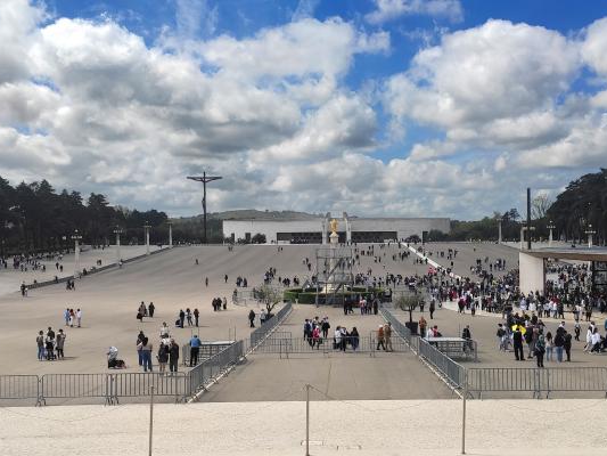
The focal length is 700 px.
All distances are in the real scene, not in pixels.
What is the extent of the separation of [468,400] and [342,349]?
8.79 meters

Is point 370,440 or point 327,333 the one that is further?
point 327,333

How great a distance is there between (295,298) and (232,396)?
3008 cm

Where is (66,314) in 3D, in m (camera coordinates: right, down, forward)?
(-10.93, 3.98, 33.06)

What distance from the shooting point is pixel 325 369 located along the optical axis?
1950 centimetres

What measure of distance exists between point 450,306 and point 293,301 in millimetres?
10279

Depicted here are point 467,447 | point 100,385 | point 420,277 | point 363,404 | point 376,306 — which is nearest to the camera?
point 467,447

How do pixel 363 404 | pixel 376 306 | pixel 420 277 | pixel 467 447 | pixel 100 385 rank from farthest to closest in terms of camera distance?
1. pixel 420 277
2. pixel 376 306
3. pixel 100 385
4. pixel 363 404
5. pixel 467 447

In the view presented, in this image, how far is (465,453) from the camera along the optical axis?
10.9m

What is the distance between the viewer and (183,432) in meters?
12.8

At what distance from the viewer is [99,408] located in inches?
587

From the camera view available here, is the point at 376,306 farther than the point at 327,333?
Yes

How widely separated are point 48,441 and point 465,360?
41.6ft

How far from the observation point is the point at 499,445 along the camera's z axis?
1138 centimetres

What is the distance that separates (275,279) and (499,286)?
2439 cm

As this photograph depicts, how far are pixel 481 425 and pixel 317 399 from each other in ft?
13.6

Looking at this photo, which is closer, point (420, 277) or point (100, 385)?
point (100, 385)

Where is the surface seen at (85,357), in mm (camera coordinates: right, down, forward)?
(-7005, 4178, 23032)

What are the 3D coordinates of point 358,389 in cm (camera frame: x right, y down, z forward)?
(130, 383, 1653)

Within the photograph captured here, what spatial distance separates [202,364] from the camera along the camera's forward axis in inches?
656

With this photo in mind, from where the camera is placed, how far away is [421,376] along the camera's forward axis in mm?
18102

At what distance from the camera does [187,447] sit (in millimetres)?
11814

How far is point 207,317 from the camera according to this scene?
37752mm
